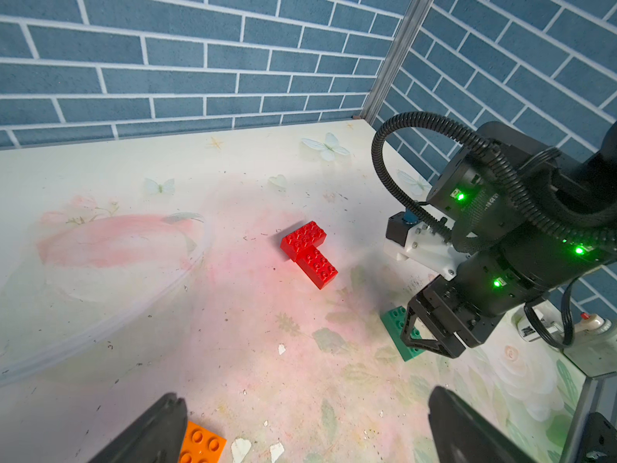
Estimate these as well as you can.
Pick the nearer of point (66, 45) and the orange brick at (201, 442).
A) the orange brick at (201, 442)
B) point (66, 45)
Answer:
A
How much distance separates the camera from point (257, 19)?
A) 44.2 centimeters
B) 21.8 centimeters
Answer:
A
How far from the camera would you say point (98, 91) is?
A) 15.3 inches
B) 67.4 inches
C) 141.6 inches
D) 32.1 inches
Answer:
A
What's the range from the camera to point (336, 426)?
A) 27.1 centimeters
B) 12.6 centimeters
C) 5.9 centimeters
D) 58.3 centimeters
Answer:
A
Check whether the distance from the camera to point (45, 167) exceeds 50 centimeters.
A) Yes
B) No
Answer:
B
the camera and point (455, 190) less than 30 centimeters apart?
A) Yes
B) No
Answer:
A
